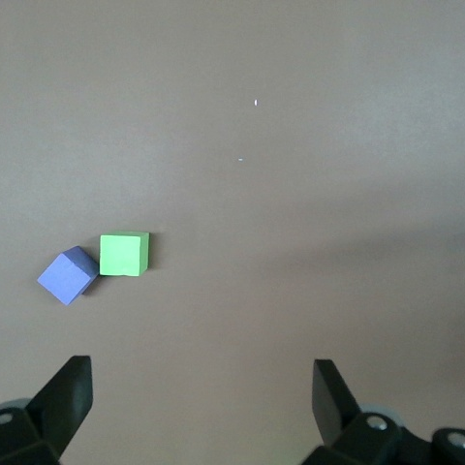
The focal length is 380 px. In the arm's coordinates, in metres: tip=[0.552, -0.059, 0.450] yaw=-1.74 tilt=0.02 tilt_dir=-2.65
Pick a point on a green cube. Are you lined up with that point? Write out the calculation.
Green cube: at (123, 257)
Where the gripper would land: (218, 246)
Error right in the image ≈ -0.140 m
Error up in the image ≈ -0.005 m
Image right, in the arm's axes = (cos(yaw), sin(yaw)) = (cos(-1.74), sin(-1.74)) = (-0.168, -0.986)
Image up, in the arm's axes = (-sin(yaw), cos(yaw)) = (0.986, -0.168)
Move = error right · image right + error up · image up = -0.140 · (-0.168, -0.986) + (-0.005) · (0.986, -0.168) = (0.019, 0.139) m
New position = tip + move = (0.552, -0.059) + (0.019, 0.139) = (0.571, 0.080) m
Distance to move = √(0.019² + 0.139²) = 0.140 m
Lined up (within 0.02 m)? 0.140 ≥ 0.02, so no
